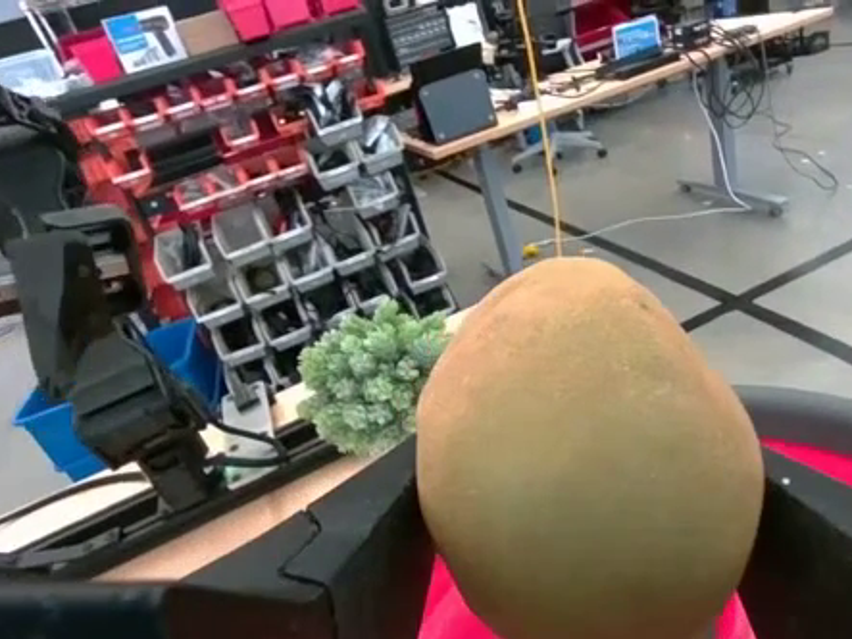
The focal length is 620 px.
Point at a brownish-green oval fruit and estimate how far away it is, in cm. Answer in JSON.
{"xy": [591, 468], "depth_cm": 7.0}
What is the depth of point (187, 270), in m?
2.021
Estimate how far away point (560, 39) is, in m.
3.700
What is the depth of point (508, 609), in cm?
7.4
